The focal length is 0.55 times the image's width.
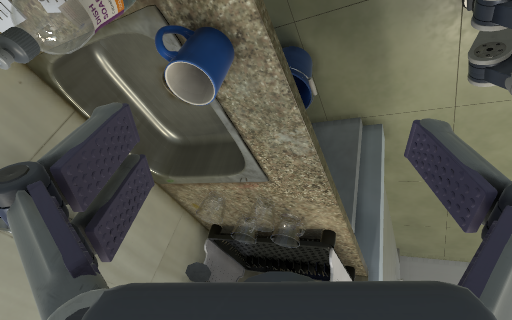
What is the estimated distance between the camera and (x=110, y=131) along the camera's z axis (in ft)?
0.355

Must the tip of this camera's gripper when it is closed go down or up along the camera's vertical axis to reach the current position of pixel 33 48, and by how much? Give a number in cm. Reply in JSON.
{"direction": "up", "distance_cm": 11.1}

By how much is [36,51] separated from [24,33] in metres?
0.019

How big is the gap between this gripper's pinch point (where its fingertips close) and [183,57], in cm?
30.8

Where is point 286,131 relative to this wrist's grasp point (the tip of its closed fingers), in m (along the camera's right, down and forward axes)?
(0.054, -0.049, 0.450)

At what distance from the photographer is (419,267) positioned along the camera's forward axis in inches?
102.41

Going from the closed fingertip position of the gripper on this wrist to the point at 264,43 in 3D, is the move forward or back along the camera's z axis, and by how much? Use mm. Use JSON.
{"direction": "forward", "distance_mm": 309}

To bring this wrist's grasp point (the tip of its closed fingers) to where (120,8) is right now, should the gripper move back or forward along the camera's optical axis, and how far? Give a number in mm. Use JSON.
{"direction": "forward", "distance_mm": 268}

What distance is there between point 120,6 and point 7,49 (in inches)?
6.25

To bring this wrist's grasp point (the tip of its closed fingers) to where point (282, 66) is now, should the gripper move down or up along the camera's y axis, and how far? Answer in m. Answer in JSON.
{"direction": "up", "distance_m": 0.144}

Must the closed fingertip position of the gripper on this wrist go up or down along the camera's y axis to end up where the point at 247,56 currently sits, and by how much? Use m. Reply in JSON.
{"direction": "up", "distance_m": 0.159}

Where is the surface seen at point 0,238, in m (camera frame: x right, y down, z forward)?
(-0.515, 0.158, 0.582)

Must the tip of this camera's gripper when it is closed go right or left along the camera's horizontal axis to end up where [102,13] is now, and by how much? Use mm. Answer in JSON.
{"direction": "left", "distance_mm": 206}

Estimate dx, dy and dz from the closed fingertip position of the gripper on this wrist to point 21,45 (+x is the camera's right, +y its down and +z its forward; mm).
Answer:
(-248, -109, 164)

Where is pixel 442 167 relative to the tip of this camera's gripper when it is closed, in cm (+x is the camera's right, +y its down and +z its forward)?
(6.0, 1.1, -2.8)

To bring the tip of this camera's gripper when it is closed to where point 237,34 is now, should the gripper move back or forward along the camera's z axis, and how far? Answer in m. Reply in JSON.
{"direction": "forward", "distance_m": 0.309}

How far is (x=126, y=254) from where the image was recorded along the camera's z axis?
83.0 centimetres

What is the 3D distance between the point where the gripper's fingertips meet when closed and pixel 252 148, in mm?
526

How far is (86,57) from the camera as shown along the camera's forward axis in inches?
28.01
